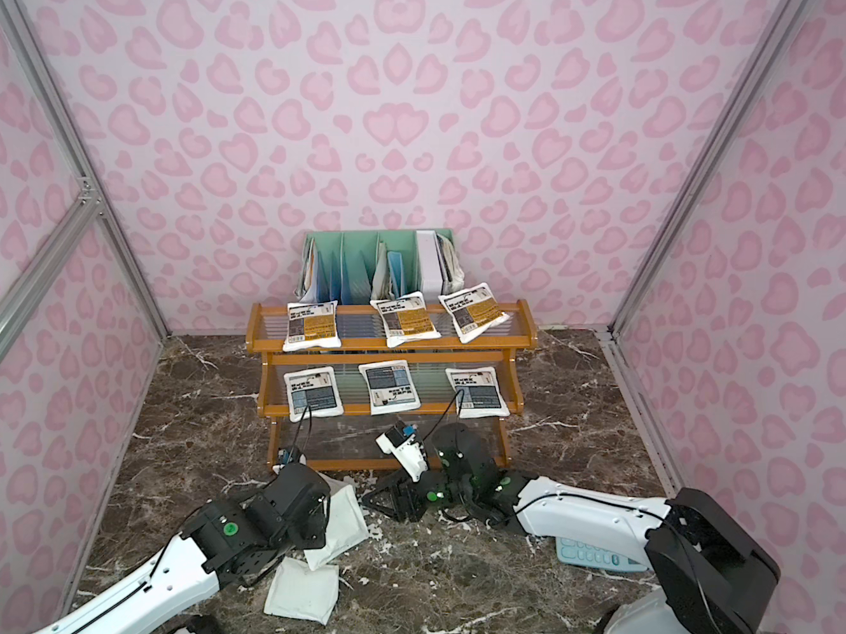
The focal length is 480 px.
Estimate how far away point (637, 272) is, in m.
1.139
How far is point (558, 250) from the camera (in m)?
1.101
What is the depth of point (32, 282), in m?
0.765
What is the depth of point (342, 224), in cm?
105.6
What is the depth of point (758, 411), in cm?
85.1
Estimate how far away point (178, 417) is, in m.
1.078
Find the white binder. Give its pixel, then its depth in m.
(427, 245), 1.038 m
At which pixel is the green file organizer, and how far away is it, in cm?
(353, 266), 110.6 cm
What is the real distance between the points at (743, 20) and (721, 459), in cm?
76.1
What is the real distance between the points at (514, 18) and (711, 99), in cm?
39.3
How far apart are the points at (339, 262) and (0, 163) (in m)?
0.616
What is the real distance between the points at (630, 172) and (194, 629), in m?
1.121
